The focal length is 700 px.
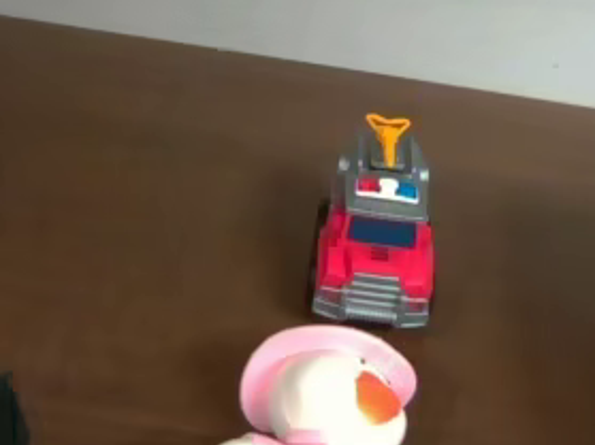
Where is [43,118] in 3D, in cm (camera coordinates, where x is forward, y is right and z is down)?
(48.8, -17.4, -7.3)

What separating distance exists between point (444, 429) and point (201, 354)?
11.2 centimetres

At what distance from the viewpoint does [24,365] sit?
311mm

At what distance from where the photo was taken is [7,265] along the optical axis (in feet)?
1.19

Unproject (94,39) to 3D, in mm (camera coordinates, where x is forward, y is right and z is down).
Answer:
(610, -176, -161)

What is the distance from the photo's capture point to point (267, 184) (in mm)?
444

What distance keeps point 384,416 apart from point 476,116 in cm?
36.6

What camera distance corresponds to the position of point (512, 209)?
1.461 feet

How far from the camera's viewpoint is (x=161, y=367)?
0.32 m

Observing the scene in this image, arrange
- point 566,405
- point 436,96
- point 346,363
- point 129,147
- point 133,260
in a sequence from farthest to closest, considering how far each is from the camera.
point 436,96, point 129,147, point 133,260, point 566,405, point 346,363

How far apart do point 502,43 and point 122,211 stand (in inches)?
13.99

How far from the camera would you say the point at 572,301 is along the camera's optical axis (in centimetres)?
37.5

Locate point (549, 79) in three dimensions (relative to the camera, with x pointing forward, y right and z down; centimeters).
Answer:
(58.7, 22.2, -12.6)

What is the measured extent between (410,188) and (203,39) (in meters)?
0.36

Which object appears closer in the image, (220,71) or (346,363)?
(346,363)

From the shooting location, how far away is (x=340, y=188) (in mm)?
341

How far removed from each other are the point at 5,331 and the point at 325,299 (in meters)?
0.14

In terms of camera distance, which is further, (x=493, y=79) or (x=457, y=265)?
(x=493, y=79)

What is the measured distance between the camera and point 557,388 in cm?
32.2

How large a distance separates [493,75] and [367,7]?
0.13 metres

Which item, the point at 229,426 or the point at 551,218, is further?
the point at 551,218

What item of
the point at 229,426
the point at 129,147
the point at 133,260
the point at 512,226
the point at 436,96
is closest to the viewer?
the point at 229,426

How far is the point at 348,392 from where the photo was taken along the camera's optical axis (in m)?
0.24
